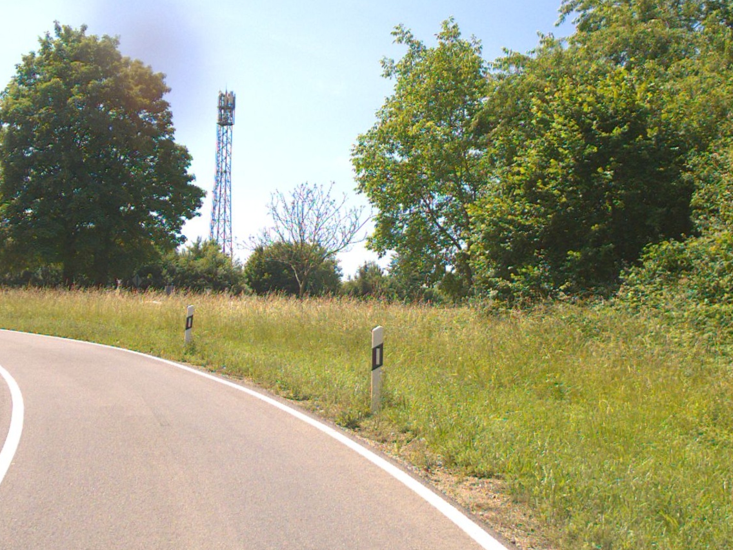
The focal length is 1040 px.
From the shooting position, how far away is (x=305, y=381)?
15083mm

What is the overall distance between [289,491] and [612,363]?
645 centimetres

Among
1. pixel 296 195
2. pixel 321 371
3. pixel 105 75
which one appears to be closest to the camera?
pixel 321 371

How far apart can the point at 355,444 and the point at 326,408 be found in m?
3.07

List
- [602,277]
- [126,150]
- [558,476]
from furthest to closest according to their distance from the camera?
[126,150] > [602,277] > [558,476]

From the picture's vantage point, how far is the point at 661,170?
67.8 feet

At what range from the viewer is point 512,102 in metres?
27.3

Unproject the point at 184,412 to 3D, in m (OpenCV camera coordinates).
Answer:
(-2.06, 1.48, 11.75)

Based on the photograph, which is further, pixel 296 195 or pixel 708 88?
pixel 296 195

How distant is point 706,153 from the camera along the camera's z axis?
801 inches

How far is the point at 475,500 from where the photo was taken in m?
7.40

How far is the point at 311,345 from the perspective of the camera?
22682mm

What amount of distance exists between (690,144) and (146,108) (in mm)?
42327

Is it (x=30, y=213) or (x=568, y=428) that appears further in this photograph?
(x=30, y=213)

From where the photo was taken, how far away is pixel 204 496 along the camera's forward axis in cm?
714

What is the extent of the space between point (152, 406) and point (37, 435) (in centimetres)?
240

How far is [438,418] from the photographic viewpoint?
10875mm

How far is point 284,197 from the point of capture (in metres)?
36.2

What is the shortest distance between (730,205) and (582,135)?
211 inches

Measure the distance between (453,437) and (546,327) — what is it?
19.6 ft

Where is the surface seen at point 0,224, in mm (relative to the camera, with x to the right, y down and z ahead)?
(-18691, -2456, 52651)

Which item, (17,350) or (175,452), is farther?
(17,350)

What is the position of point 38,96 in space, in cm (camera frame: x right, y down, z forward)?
(-1691, -877, 5317)
